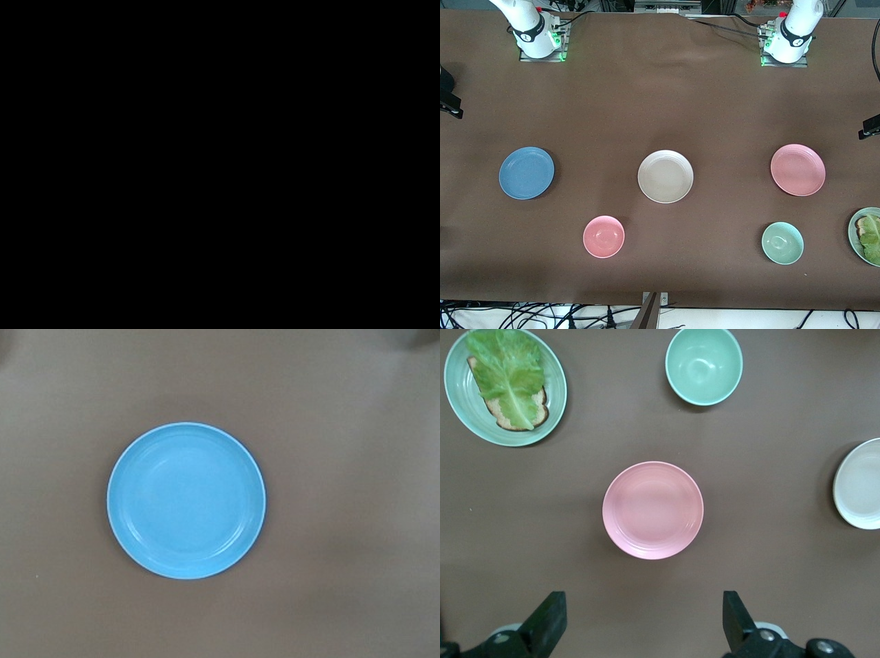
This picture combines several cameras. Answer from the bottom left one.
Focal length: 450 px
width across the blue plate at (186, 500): 20.3 cm
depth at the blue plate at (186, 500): 58.5 cm
